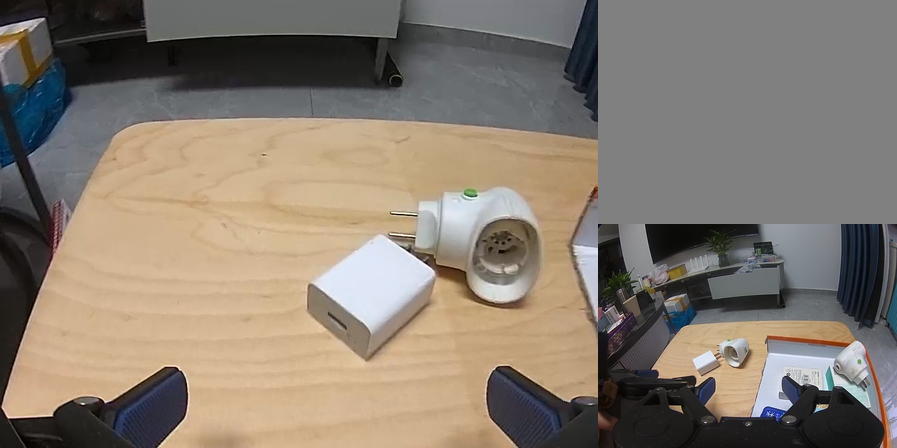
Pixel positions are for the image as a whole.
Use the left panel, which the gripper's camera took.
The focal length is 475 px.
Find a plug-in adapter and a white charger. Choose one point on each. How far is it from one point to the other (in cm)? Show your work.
Plug-in adapter: at (479, 243), depth ≈ 23.1 cm
White charger: at (372, 296), depth ≈ 21.6 cm
Gap across the image ≈ 6.1 cm
Depth gap = 23.1 − 21.6 = 1.5 cm
Distance = √(gap across the image² + depth gap²) = √(6.1² + 1.5²) = 6.3 cm
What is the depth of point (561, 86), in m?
1.415
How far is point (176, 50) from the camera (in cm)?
130.9
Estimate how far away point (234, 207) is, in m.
0.289
